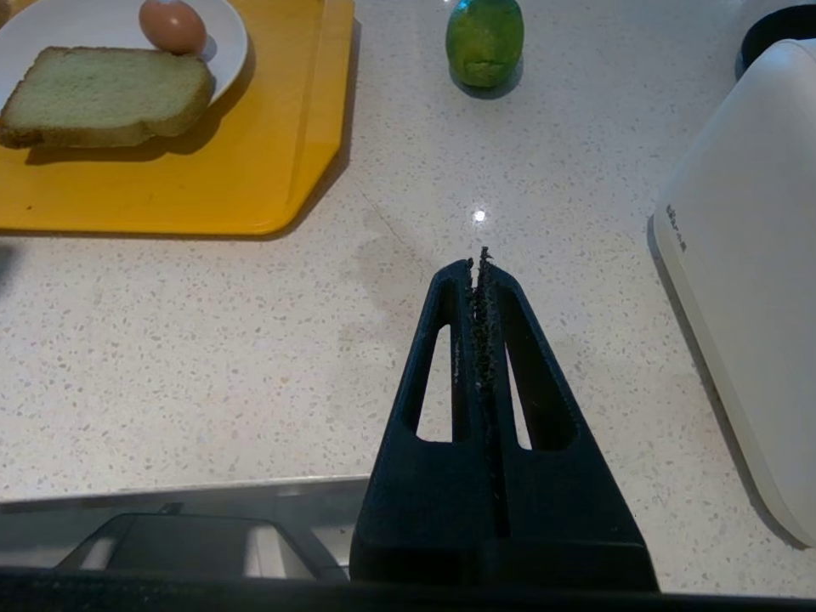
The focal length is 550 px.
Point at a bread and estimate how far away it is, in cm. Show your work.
Location: (98, 96)
Edges: (9, 98), (212, 94)
Apparent span = √((212 - 9)² + (98 - 94)²) = 203 px
Actual span ≈ 14.3 cm
Depth = focal length · actual span / apparent span = 550 · 14.3 / 203 = 38.7 cm
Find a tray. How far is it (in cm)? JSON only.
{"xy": [218, 181], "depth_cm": 41.3}
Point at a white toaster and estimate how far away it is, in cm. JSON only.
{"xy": [808, 219], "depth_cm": 25.0}
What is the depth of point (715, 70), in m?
0.491
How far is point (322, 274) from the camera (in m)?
0.380
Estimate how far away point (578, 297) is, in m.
0.379
